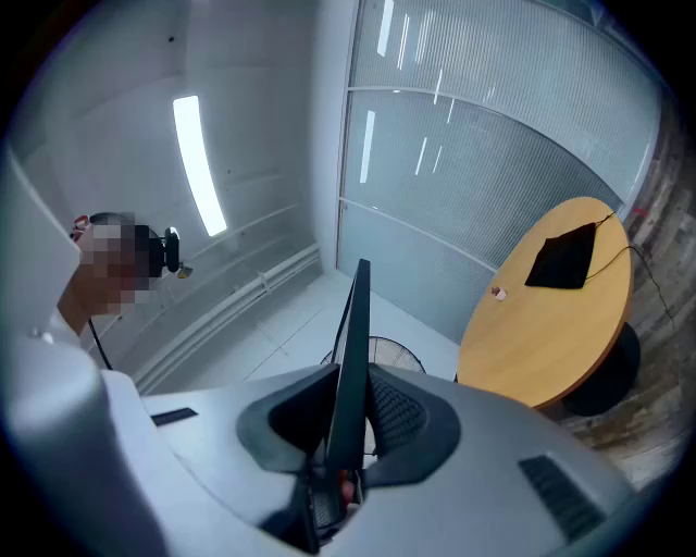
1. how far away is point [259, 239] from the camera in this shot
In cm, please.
~237.7 cm.
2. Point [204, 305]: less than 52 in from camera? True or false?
False.
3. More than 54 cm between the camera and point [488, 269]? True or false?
True.
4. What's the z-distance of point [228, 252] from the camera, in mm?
~2077 mm.
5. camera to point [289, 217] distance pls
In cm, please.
~244.7 cm.
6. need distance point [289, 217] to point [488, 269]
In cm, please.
~269.0 cm.
